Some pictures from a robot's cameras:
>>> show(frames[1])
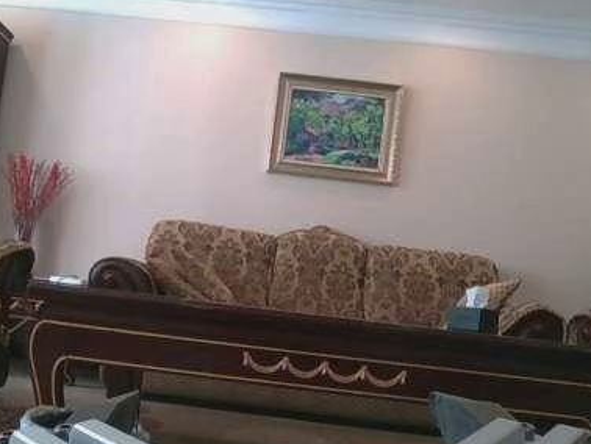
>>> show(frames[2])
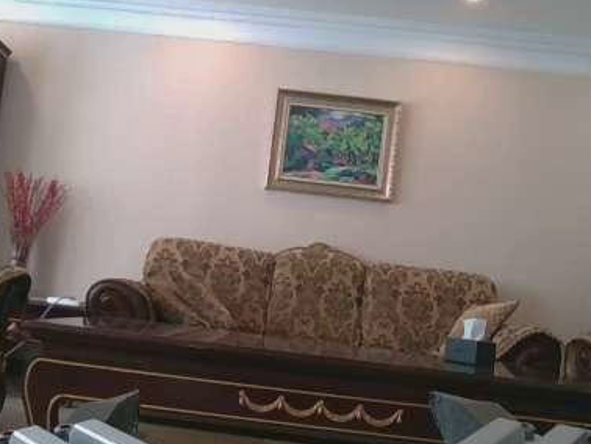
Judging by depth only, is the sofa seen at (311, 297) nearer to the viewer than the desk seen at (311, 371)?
no

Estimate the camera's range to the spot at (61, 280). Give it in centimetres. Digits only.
376

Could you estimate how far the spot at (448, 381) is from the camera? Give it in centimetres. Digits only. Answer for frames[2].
165

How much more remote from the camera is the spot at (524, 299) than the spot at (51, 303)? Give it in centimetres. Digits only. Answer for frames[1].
211

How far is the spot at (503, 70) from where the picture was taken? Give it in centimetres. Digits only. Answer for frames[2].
403

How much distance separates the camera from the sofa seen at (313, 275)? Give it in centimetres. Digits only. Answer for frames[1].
350

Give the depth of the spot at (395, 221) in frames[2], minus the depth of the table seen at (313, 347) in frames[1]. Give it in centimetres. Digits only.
220

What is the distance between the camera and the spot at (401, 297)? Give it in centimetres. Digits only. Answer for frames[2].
348

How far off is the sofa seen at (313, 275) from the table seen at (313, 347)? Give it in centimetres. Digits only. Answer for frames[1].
183

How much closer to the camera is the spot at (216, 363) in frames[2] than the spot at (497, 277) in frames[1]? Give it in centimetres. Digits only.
188

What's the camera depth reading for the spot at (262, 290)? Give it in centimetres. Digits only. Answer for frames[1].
347

